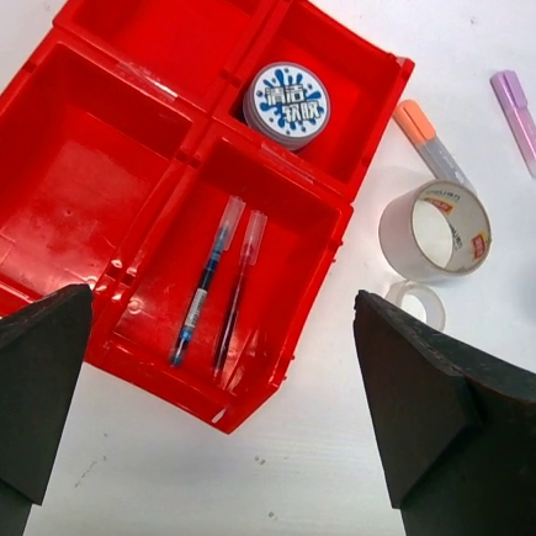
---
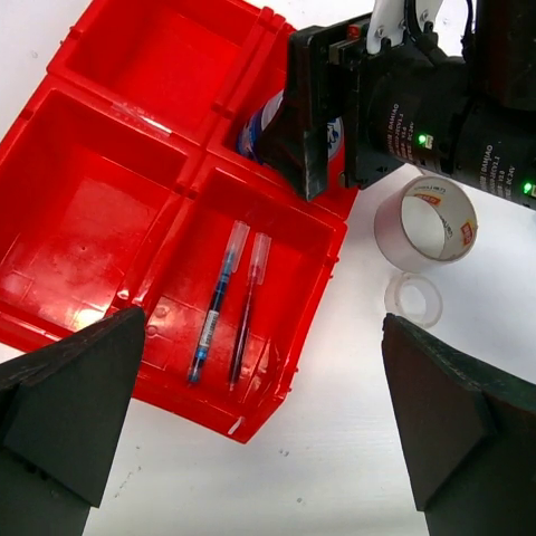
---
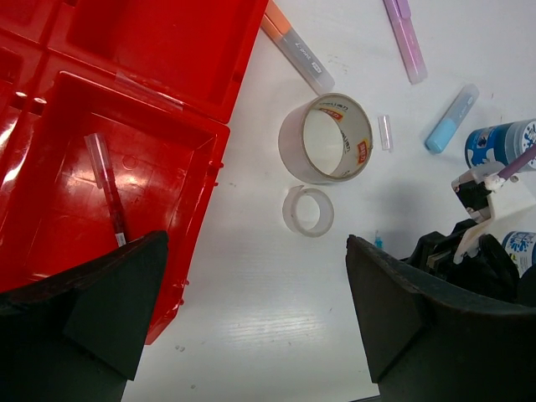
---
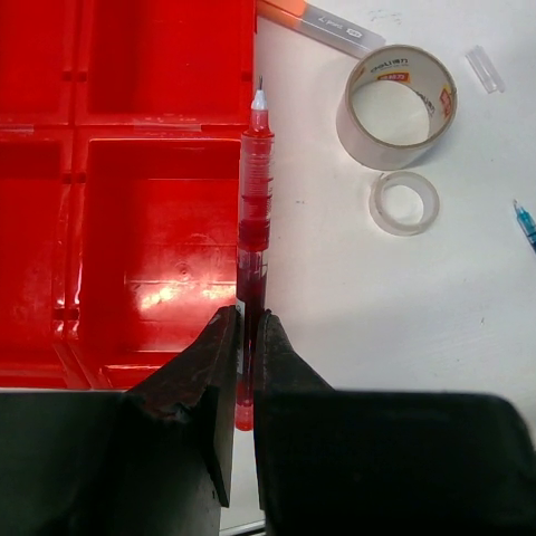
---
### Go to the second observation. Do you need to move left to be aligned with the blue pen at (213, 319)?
yes

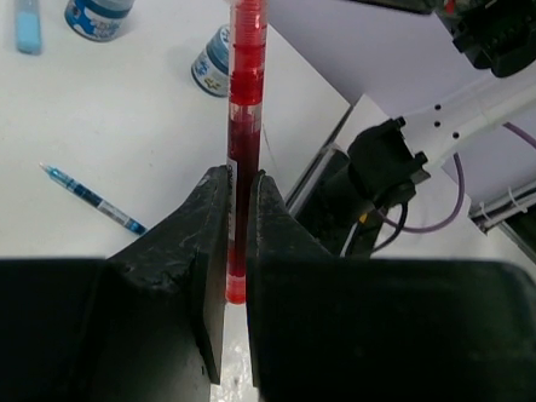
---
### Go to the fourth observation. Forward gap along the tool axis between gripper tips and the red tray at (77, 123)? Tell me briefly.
Approximately 17.6 cm.

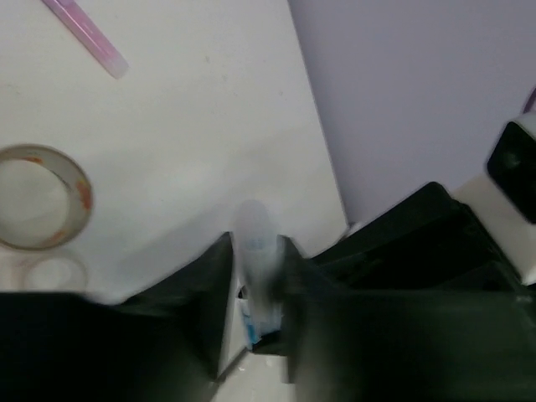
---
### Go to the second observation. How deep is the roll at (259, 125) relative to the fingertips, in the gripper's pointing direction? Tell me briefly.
Something like 20.8 cm.

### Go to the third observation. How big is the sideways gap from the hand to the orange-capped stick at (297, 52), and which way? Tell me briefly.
Should be 3.4 cm right.

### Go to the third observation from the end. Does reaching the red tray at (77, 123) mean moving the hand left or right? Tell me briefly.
Left.

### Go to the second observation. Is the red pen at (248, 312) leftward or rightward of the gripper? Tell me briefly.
From what I can see, left.

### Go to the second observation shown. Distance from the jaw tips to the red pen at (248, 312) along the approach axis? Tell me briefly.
Roughly 12.9 cm.

